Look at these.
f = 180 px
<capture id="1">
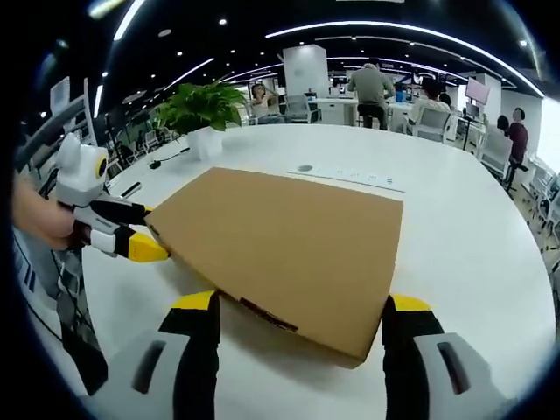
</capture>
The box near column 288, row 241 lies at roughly 13.9cm from the camera.
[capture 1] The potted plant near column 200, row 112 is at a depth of 51.1cm.
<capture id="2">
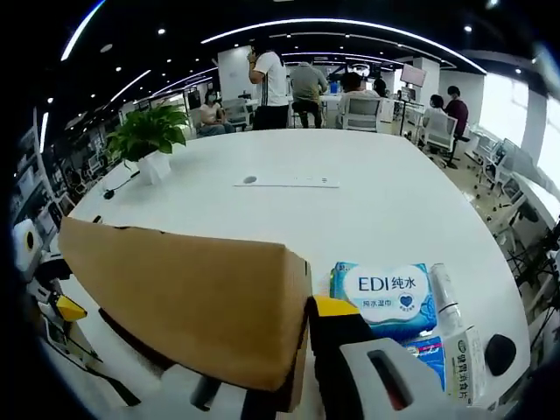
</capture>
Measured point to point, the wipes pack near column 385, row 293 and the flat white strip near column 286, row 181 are 38.2cm apart.
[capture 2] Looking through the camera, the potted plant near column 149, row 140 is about 44.7cm away.
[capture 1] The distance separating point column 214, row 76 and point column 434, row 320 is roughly 769.5cm.
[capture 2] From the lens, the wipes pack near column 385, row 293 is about 17.0cm away.
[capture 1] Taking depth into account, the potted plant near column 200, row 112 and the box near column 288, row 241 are 61.6cm apart.
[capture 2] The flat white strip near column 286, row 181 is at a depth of 49.0cm.
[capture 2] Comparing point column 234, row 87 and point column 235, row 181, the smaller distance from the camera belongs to point column 235, row 181.
